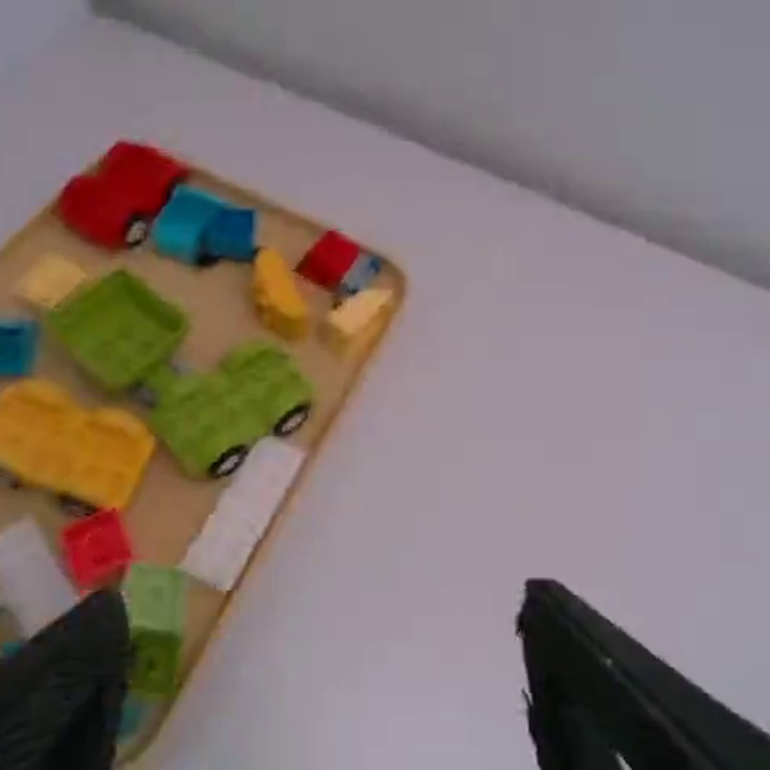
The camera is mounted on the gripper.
Which way is the pale yellow block at pixel (52, 284) from the fingertips, left or right, and how far?
18 cm to the left.
Which way is the orange-yellow curved block at pixel (278, 297) from the fingertips, left or right, and how far?
3 cm to the left.
Which way is the wooden tray at pixel (206, 634) from the fingertips, left or right, and how far?
6 cm to the left.
Along the gripper's forward direction, how far do the fingertips have left to the pale yellow block at pixel (52, 284)?
33 cm.
In gripper-forward terms, how far away is the orange-yellow curved block at pixel (278, 297) from the tips?
33 cm.
